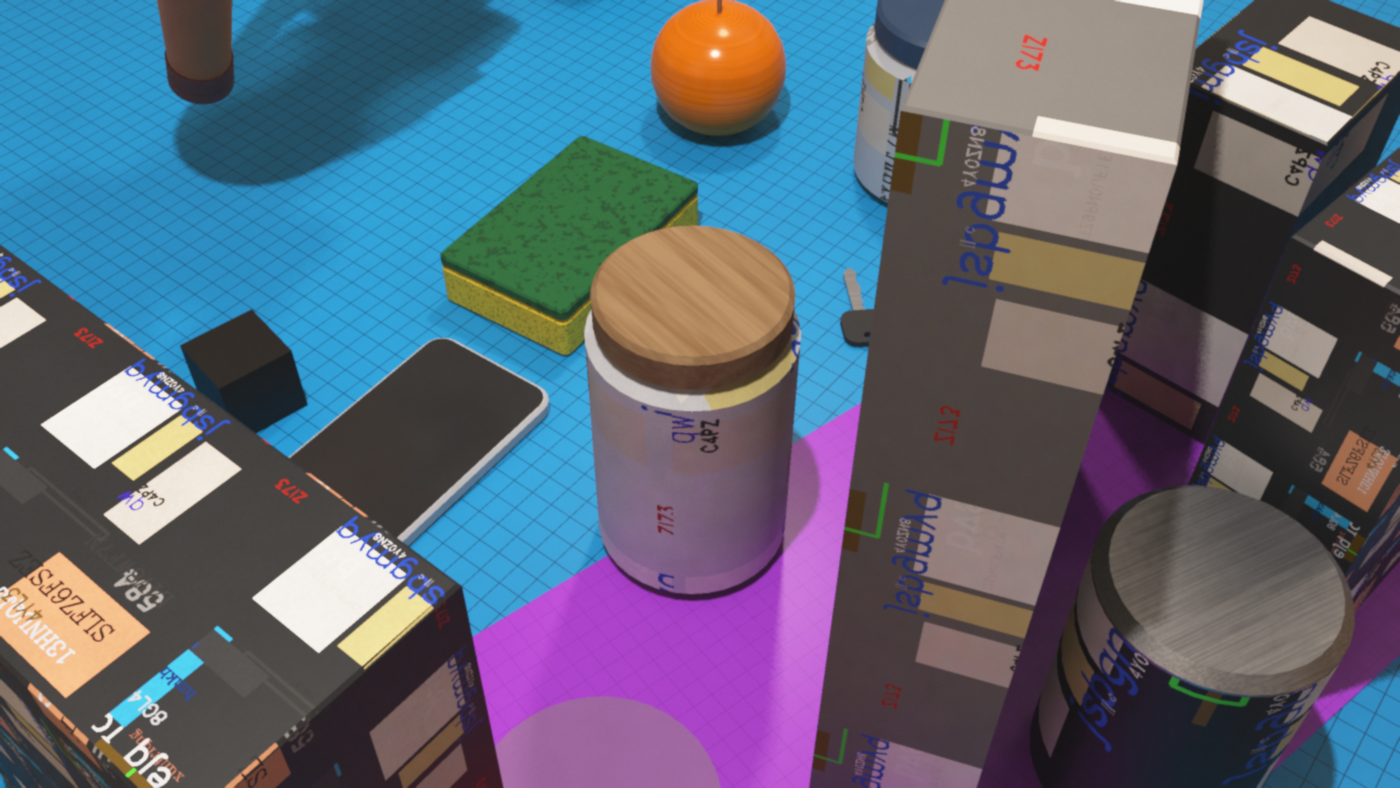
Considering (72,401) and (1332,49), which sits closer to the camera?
(72,401)

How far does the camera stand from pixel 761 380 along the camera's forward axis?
44.8 cm

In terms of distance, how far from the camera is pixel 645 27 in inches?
31.37

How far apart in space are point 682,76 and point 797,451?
0.717 ft

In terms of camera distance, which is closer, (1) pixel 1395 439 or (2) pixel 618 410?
(1) pixel 1395 439

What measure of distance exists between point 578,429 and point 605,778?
0.541ft

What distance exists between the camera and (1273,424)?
1.364ft

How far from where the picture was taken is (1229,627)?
38.4 cm

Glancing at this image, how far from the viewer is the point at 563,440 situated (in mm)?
578

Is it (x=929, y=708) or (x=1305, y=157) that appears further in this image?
(x=1305, y=157)

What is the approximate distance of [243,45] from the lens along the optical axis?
78.1 cm

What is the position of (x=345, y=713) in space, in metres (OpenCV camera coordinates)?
(-0.062, 0.055, 0.238)

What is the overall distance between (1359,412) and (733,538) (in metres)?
0.210

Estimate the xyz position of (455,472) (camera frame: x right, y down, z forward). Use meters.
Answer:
(-0.099, 0.032, 0.555)

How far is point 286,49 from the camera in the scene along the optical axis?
779mm

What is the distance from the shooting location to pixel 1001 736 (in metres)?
0.483

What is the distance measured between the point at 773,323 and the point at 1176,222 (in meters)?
0.184
